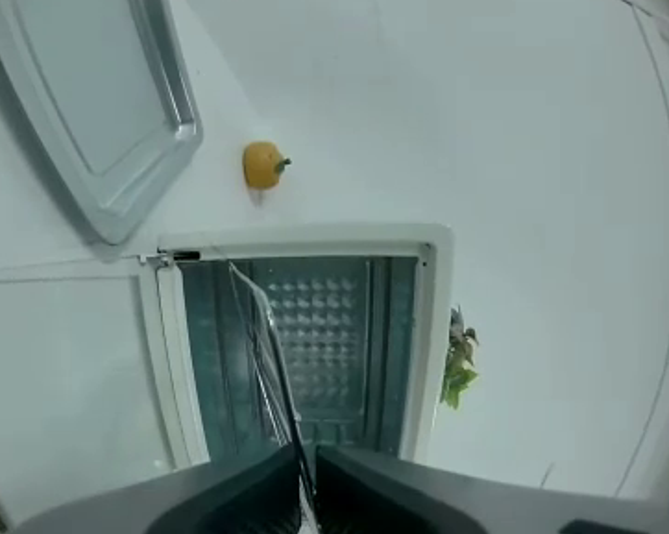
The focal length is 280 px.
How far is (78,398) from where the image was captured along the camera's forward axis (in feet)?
0.426

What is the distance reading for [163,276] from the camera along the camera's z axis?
0.715 feet

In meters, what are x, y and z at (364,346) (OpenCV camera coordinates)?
(0.055, 0.138, 0.474)

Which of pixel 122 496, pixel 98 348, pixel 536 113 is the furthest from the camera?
pixel 536 113

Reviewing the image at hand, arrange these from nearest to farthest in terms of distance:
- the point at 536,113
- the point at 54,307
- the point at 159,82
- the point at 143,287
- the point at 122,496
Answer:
the point at 122,496 < the point at 54,307 < the point at 143,287 < the point at 159,82 < the point at 536,113

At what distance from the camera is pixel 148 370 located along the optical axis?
0.675ft

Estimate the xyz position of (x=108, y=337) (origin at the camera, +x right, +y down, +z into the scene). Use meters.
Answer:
(-0.172, 0.049, 0.168)

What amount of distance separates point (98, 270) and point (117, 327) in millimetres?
49

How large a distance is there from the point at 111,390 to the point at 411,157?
688 millimetres

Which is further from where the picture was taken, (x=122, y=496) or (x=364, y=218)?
(x=364, y=218)

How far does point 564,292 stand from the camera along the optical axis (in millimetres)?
649

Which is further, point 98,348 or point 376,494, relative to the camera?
point 98,348

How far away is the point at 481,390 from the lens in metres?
0.658

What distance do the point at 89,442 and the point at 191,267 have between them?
17.7cm

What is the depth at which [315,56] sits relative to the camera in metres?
0.634

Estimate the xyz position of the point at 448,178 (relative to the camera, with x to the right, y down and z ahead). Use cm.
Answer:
(26.8, -21.3, 64.2)

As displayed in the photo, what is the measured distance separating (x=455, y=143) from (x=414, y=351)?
59.6cm

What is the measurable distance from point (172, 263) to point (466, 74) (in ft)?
2.625

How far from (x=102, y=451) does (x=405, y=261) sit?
292mm

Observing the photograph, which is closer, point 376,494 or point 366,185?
point 376,494

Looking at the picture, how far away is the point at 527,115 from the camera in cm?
63.6

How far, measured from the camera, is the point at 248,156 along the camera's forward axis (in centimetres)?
52.9

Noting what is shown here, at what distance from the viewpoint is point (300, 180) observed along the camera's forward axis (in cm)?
64.1
